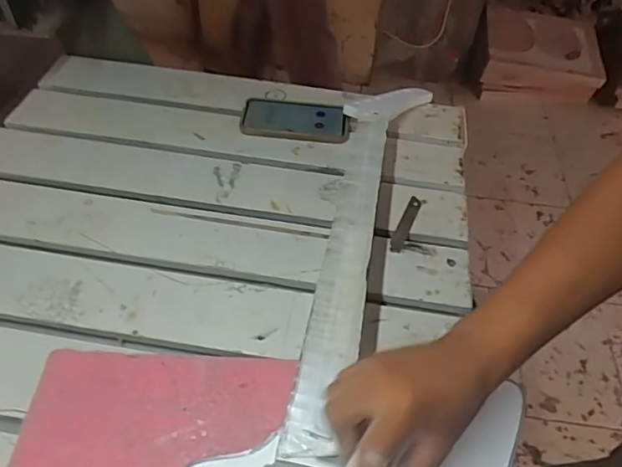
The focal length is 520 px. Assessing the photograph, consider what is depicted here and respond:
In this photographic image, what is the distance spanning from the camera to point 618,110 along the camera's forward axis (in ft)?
6.761

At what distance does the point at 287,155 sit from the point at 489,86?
62.23 inches

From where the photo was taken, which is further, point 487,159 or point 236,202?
point 487,159

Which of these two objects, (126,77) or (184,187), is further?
(126,77)

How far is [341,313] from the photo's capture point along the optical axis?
1.653 ft

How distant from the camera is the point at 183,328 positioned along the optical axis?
0.566 m

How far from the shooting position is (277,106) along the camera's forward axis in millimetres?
810

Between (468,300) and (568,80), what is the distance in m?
1.811

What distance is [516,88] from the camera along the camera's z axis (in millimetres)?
2060

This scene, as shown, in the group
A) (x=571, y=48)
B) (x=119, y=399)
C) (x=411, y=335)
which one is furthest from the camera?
(x=571, y=48)

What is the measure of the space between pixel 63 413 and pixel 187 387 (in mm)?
116

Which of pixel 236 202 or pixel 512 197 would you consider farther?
pixel 512 197

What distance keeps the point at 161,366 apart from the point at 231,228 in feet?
0.665

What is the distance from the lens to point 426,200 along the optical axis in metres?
0.706

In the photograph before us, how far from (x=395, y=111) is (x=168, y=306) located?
1.544ft

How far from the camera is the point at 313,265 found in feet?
2.050

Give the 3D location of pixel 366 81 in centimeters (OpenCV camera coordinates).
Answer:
(23.5, -64.1, 217.9)

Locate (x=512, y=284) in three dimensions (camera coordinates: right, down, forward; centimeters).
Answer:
(15.4, 3.9, 39.4)

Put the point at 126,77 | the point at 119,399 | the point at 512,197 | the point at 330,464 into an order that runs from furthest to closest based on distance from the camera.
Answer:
the point at 512,197 > the point at 126,77 > the point at 119,399 > the point at 330,464

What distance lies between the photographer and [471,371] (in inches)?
15.02

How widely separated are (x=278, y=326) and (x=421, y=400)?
236 mm

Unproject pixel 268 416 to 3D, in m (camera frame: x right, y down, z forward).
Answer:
(-0.040, 0.174, 0.492)

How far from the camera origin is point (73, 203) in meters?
0.670
